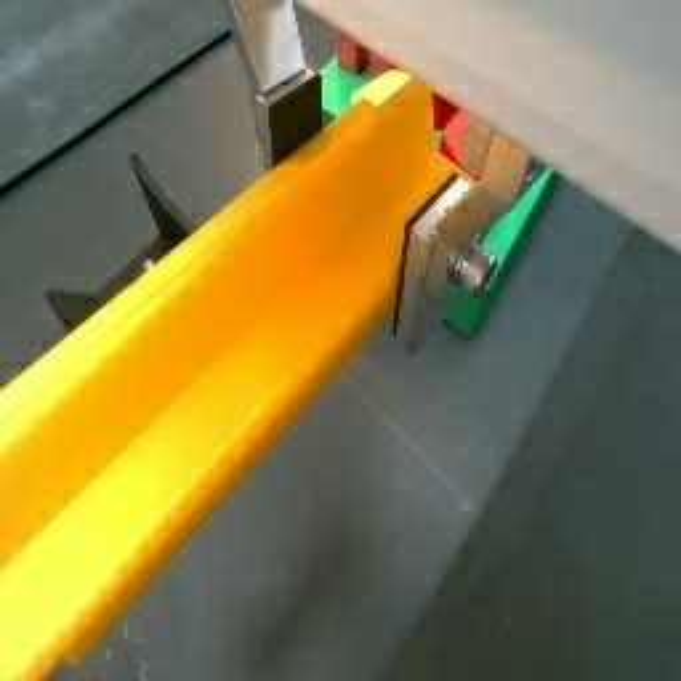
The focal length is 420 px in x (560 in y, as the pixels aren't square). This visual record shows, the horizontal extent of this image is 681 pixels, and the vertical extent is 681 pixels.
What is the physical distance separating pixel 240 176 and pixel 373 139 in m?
0.32

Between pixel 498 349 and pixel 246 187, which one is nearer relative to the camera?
pixel 498 349

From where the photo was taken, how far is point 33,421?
9.9 centimetres

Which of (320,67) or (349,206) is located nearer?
(349,206)

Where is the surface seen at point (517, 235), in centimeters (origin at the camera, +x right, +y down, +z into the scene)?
(14.3, -6.1, 32.1)

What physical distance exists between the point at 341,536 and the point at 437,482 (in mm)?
73

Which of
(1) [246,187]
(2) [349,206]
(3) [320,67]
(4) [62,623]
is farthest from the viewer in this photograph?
(3) [320,67]

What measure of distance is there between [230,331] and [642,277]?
0.34 m

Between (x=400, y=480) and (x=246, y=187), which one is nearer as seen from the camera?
(x=400, y=480)

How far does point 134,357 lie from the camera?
0.11 metres

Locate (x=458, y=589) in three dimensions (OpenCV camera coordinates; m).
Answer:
(0.075, 0.111, 0.246)

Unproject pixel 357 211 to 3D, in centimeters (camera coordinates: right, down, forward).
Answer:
(0.9, -3.3, 14.3)

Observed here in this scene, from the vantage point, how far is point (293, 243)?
132mm

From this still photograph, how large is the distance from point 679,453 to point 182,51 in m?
0.56

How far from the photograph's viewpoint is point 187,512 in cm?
11.0

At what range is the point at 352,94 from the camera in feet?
1.31

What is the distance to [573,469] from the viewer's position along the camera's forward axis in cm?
25.0

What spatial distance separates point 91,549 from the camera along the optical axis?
0.10m

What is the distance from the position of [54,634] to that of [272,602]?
0.18m

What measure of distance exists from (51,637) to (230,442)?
5.2cm

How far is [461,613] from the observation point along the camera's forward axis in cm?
23.4

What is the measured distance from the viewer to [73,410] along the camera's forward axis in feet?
0.34

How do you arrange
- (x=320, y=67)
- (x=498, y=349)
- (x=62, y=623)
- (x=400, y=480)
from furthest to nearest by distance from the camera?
(x=320, y=67)
(x=498, y=349)
(x=400, y=480)
(x=62, y=623)
